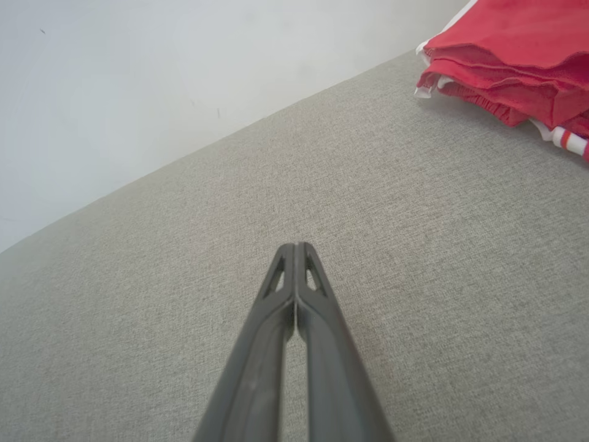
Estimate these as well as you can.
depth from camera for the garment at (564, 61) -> Roughly 145 mm.
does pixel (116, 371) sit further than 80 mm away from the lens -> yes
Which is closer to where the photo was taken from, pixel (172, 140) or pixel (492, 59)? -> It looks like pixel (492, 59) is nearer.
